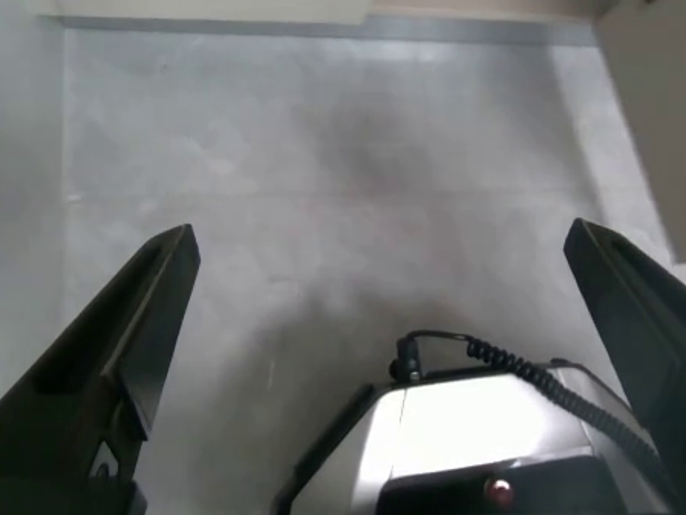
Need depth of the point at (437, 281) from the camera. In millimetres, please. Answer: about 800mm
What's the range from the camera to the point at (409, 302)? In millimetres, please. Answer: about 786mm
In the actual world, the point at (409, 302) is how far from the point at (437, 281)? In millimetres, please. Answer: about 59mm
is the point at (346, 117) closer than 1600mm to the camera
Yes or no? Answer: yes
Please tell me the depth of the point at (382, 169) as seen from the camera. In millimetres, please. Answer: about 806mm
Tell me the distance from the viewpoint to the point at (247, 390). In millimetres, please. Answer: about 722mm
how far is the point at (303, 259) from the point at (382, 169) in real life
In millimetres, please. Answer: about 195mm
